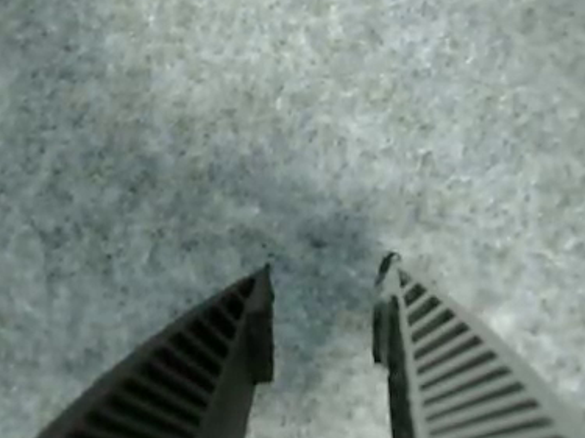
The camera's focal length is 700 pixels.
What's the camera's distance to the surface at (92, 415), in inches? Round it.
4 in
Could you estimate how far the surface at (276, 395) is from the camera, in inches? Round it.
5 in
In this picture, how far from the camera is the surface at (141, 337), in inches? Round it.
5 in
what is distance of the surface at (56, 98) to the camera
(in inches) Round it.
6 in
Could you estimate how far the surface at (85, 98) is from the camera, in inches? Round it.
6 in
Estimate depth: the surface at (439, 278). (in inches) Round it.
5 in
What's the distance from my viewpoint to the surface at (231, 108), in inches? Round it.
5 in
